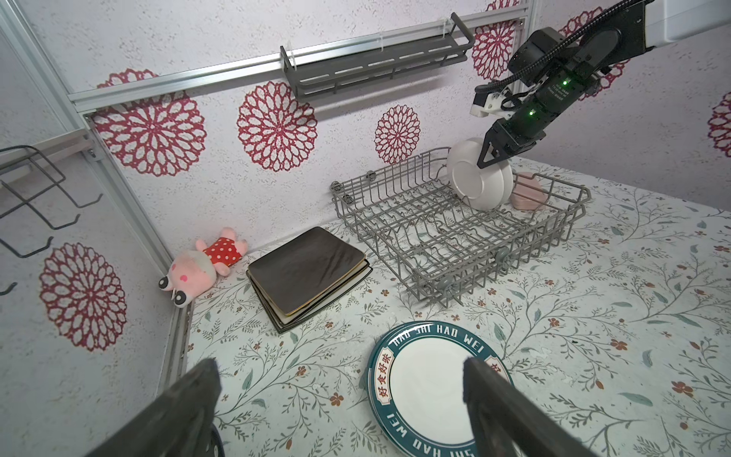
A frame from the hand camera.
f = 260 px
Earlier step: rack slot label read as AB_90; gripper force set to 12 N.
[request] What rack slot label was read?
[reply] AB_90
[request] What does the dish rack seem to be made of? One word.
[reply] Metal
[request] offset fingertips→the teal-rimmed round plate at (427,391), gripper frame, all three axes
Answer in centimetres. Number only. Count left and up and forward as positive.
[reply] -12.1, -26.6, +16.0
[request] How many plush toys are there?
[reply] Just one
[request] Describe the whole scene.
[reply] A black robot gripper at the upper right reaches toward white dishware standing in a grey wire dish rack. On the floral-patterned surface there are also a pink and red plush toy, a stack of dark flat book-like items, and a round plate with a teal rim. The pale walls are decorated with red lace-like flower patterns, and two dark fingers show at the bottom edge.
